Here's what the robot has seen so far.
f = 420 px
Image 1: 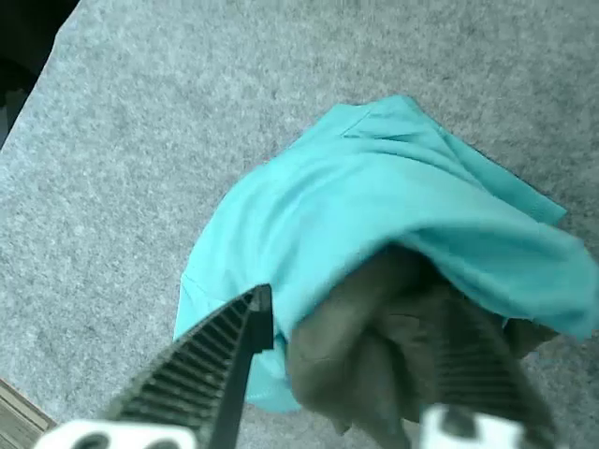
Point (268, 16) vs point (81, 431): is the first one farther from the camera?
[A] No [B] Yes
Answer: B
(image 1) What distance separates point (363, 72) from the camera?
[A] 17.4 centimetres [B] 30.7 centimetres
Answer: B
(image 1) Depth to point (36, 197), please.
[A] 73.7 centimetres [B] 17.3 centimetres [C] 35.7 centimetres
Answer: C
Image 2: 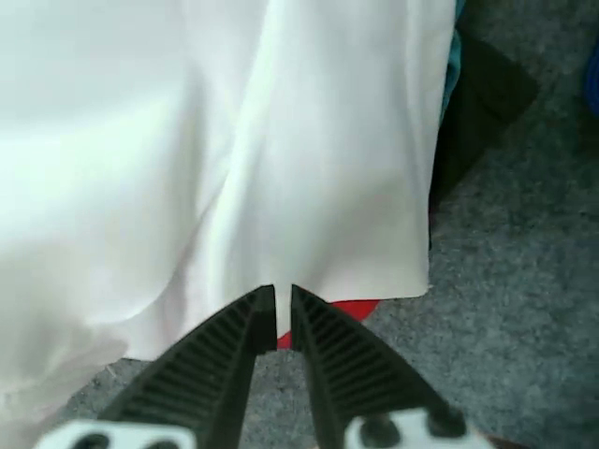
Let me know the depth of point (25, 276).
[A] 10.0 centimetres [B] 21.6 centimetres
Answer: A
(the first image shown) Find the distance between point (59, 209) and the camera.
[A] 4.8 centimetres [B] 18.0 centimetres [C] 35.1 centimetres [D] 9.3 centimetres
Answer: C
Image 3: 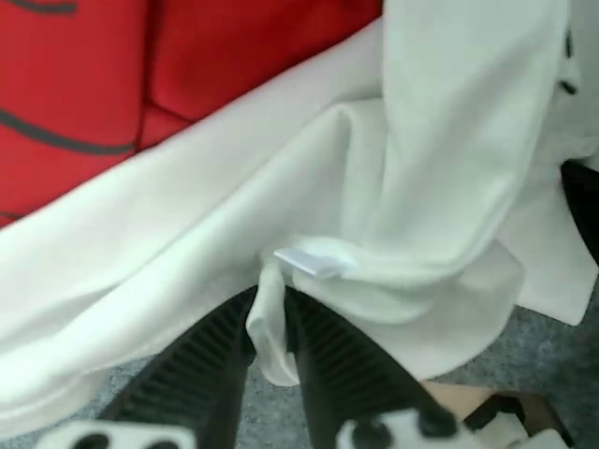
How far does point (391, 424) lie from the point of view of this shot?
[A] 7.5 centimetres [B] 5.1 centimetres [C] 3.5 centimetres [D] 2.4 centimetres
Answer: A
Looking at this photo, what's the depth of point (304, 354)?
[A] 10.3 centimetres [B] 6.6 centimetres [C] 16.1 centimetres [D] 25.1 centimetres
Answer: A
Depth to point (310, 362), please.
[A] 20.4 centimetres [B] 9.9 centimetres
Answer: B
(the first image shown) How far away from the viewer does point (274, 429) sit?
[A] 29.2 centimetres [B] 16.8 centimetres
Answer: A
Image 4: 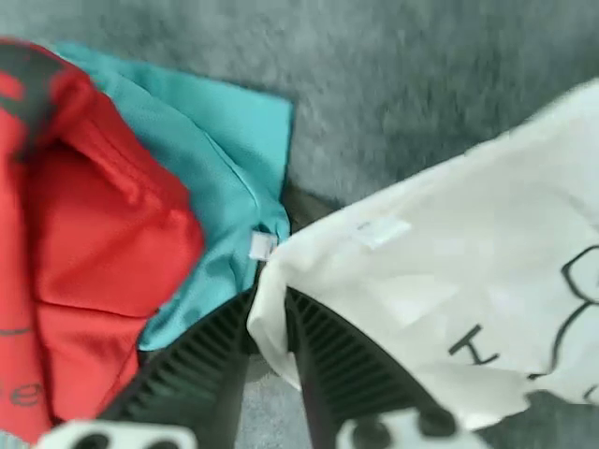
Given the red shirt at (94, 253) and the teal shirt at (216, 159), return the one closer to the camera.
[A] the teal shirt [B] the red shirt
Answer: B
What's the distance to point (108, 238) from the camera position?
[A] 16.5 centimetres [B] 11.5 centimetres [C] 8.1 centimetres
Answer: A
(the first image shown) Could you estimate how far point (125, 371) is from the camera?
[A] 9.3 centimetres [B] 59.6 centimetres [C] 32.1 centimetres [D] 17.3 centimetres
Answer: C
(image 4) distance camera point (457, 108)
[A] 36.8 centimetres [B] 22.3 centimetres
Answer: B
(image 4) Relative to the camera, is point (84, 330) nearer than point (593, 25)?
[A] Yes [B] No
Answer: A
